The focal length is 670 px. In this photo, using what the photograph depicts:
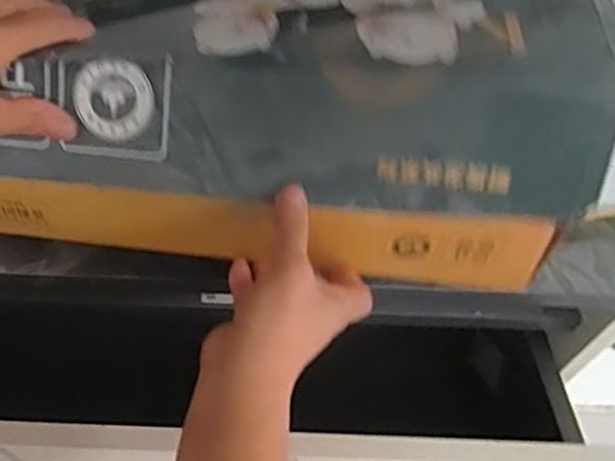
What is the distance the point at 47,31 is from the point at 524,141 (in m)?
0.288

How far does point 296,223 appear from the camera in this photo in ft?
1.320

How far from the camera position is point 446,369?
0.757 m

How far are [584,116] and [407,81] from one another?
96mm

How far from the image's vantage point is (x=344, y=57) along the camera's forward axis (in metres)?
0.413

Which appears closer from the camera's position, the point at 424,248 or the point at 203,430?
the point at 203,430

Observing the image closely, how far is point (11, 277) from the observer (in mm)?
472

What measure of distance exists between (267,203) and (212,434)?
14.8 centimetres

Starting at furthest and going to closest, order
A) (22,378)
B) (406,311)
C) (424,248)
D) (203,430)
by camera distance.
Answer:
(22,378) → (406,311) → (424,248) → (203,430)

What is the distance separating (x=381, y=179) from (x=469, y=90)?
0.223ft

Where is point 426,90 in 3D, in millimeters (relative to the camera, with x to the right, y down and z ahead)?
(64, -79, 403)

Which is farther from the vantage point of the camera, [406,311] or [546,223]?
[406,311]

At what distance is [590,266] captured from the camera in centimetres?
58.0

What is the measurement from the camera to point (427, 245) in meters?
0.458

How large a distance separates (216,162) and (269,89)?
0.055 m

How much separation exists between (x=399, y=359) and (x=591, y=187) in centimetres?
38.2

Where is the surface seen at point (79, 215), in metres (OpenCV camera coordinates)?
(-0.160, -0.011, 0.448)

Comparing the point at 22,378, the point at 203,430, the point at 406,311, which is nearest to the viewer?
the point at 203,430

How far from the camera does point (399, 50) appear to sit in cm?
40.3

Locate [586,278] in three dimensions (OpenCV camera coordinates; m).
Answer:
(0.210, 0.038, 0.570)

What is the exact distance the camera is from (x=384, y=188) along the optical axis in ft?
1.376

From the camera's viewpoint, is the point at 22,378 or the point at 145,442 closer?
the point at 145,442

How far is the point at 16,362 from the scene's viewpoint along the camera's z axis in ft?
2.255
